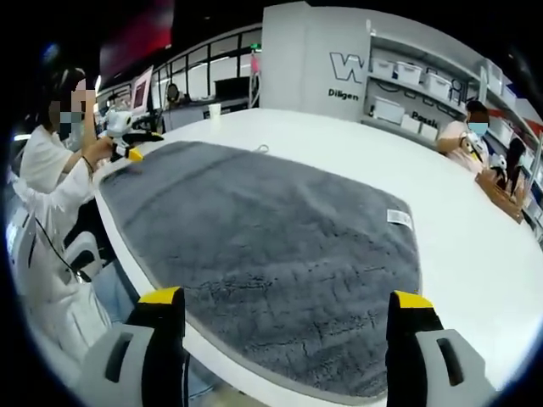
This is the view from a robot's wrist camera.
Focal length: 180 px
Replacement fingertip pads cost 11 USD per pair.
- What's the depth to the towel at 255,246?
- The z-distance from the camera to the towel at 255,246 is 19.3 centimeters.
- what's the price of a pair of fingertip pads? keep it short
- 11 USD
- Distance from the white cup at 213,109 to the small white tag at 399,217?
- The small white tag at 399,217 and the white cup at 213,109 are 99.2 centimeters apart.
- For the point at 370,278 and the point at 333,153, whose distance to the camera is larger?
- Seen from the camera, of the point at 370,278 and the point at 333,153 the further one is the point at 333,153.
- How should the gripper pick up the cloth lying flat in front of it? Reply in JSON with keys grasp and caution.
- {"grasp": "pinch a near edge or corner between the fingertips and lift slowly", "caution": "avoid pressing the fingers hard into the surface underneath"}
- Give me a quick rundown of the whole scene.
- A gray towel is spread out on a big white table, with two yellow-tipped gripper fingers at the near edge. People are at the left and right sides of the table, and one on the right wears a face mask. Behind them are shelves with white bins and a wall with lettering on it.
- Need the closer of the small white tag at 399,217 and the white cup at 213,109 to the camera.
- Between the white cup at 213,109 and the small white tag at 399,217, the nearer to the camera turns out to be the small white tag.
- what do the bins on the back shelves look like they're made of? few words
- Probably white plastic
